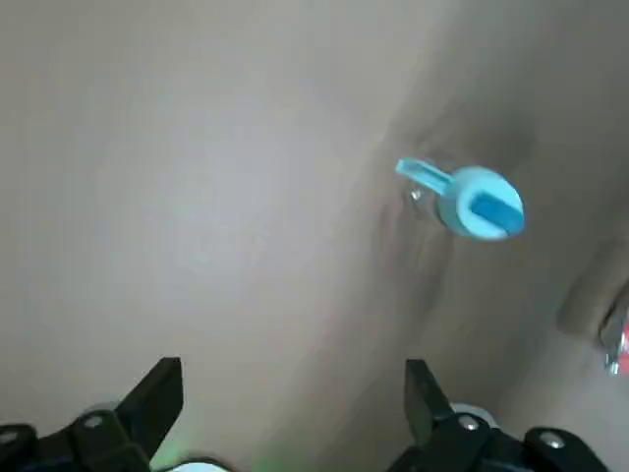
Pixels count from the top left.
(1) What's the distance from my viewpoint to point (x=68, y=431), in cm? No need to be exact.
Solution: The camera is 10 cm from point (x=68, y=431).
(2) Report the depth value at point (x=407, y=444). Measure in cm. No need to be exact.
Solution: Around 64 cm.
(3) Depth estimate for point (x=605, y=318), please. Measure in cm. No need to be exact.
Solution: About 57 cm from the camera.
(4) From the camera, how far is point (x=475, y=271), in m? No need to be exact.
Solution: 0.56 m from the camera.
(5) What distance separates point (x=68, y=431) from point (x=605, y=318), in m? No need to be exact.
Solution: ~0.69 m
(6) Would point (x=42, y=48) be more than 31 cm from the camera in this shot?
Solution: Yes
